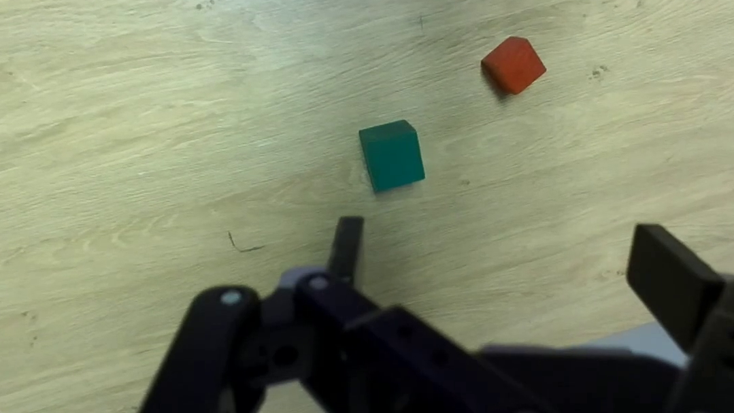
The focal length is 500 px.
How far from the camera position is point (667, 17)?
51.8 centimetres

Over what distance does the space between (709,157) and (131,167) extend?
0.652 m

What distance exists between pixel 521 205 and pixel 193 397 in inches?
20.89

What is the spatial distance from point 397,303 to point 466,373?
0.517 m

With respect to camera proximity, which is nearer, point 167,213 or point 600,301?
point 167,213

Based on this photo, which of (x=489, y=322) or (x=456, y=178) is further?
(x=489, y=322)

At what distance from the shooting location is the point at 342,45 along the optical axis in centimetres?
47.4

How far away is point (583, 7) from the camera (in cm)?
49.8

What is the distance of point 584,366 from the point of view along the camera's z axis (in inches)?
3.62

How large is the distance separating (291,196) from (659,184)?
442 millimetres

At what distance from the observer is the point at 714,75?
21.73 inches

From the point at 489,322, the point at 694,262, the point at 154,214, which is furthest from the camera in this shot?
the point at 489,322

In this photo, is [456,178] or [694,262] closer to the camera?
[694,262]

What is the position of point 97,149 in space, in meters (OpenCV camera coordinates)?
(-0.247, -0.053, 0.472)

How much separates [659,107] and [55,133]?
0.624m

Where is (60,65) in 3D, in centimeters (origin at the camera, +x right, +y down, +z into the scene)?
(-26.4, -12.2, 44.3)

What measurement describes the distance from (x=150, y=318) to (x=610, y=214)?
539mm

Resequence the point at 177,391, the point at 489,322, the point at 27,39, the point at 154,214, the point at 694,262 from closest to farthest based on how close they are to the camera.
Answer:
the point at 177,391 < the point at 694,262 < the point at 27,39 < the point at 154,214 < the point at 489,322

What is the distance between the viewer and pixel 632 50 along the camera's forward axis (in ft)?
1.721

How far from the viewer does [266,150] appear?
0.497m

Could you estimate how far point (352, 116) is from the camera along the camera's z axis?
1.639 ft

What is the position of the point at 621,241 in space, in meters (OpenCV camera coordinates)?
(0.320, 0.044, 0.613)

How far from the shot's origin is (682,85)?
0.550 metres
